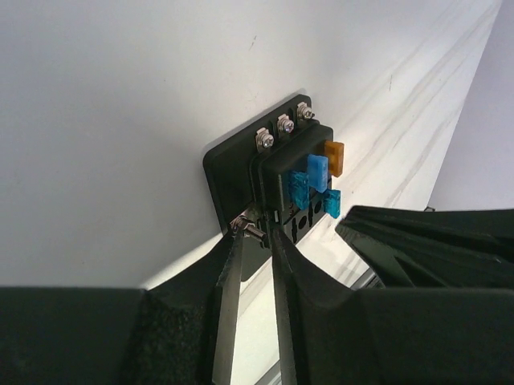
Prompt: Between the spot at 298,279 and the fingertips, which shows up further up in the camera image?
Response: The fingertips

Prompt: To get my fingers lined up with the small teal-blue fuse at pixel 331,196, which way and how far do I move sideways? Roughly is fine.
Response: 5 centimeters to the right

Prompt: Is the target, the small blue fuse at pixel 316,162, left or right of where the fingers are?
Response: Right

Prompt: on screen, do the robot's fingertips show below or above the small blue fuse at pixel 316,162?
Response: Below

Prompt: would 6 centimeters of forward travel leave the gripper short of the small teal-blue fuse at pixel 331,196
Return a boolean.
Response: False

